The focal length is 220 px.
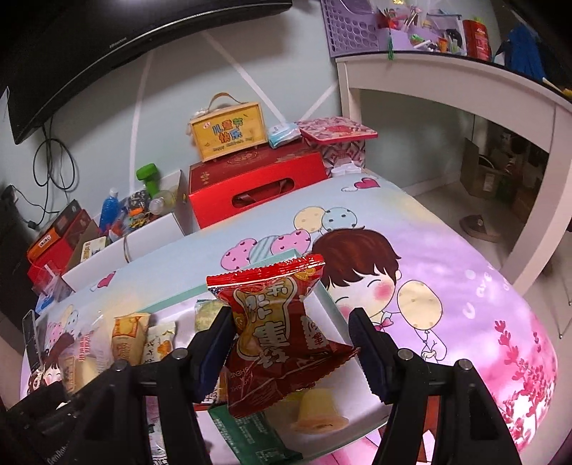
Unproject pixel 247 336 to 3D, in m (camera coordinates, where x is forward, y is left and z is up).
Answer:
(0.105, 0.022, -0.042)

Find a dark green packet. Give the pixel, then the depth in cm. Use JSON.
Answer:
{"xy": [250, 436], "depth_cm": 13.1}

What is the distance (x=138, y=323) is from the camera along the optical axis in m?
0.229

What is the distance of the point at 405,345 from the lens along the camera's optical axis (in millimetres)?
191

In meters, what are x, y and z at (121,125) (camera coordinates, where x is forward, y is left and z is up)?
(0.455, 0.532, 0.403)

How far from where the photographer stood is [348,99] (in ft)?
1.897

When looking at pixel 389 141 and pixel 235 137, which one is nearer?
pixel 235 137

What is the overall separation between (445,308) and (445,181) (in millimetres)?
1418

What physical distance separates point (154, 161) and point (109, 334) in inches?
22.09

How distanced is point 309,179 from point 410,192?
0.902 m

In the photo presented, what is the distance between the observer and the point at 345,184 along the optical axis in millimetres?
425

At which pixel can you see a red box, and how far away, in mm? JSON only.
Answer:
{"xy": [257, 182], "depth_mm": 486}

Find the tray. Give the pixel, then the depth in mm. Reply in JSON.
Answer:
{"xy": [321, 293], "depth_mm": 244}

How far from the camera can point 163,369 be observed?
0.063 m

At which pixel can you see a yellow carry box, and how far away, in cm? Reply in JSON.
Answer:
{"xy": [228, 132], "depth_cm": 53.6}

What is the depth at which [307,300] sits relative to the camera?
0.857 feet

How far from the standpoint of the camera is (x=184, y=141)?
581 millimetres

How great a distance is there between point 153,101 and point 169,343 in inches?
26.52

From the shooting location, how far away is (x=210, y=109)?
53.3cm

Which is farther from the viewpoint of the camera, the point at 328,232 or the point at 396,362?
the point at 328,232

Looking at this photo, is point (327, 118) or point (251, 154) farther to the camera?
point (327, 118)

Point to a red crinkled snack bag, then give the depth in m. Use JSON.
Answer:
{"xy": [279, 332], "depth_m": 0.104}

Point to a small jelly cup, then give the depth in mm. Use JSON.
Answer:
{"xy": [317, 411], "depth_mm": 142}
